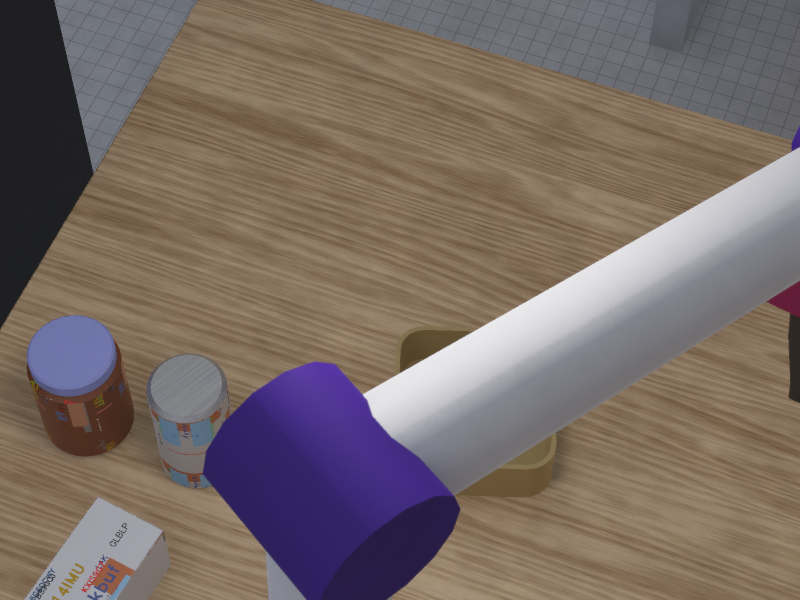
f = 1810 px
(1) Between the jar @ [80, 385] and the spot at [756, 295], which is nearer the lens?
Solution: The spot at [756, 295]
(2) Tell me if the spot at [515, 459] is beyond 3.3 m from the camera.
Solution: No
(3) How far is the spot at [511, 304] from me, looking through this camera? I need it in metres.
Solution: Roughly 1.66 m
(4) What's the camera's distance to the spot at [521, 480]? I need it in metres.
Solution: Roughly 1.53 m
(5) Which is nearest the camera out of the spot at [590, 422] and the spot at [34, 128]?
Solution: The spot at [590, 422]
